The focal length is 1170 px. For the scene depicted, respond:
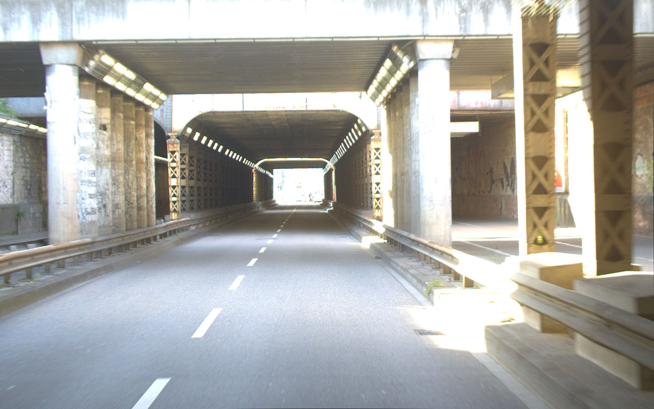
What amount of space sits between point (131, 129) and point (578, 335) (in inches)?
835

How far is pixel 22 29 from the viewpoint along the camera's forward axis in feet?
78.1

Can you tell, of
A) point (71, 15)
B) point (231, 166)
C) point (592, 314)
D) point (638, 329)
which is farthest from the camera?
point (231, 166)

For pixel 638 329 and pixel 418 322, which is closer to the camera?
pixel 638 329

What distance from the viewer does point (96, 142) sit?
86.1ft

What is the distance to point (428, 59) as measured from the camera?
2469 cm

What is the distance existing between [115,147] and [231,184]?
3895 centimetres

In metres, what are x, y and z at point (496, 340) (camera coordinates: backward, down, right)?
(-11.64, 1.39, 1.71)

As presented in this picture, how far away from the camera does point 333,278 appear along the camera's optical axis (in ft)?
70.2

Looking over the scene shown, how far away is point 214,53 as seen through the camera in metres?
26.1

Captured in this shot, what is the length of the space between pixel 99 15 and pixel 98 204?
4.55m

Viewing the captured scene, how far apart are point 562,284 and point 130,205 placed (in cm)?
2052

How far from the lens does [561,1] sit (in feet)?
44.8

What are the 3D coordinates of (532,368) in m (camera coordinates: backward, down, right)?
(-9.63, 1.38, 1.71)

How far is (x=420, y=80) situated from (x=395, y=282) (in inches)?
338

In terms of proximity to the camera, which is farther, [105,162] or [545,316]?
[105,162]

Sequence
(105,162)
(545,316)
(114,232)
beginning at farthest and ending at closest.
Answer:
1. (114,232)
2. (105,162)
3. (545,316)

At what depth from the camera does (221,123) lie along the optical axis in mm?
52380

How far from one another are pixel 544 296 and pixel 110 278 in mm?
12957

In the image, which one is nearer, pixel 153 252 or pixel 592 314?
pixel 592 314

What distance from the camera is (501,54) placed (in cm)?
2665

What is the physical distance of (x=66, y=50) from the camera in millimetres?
24147

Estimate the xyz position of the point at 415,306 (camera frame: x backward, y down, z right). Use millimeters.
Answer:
(-16670, 1503, 1295)
